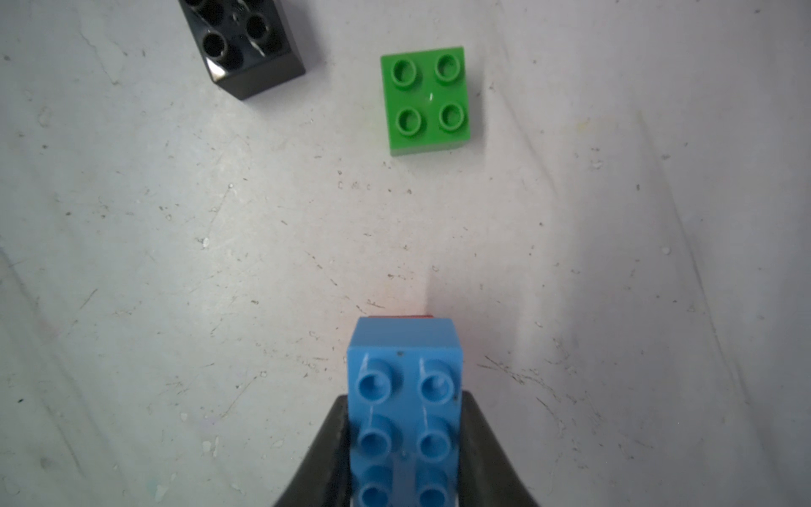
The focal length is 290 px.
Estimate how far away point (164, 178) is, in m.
0.127
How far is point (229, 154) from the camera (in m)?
0.127
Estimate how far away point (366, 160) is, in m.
0.129
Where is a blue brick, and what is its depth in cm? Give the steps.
Location: (404, 354)
Edge pixels: (348, 412), (460, 412)
Size in the image = 460 - 348 = 112 px
Real size: about 3.0 cm
Depth = focal length * real size / size in the image = 290 * 3.0 / 112 = 7.8 cm
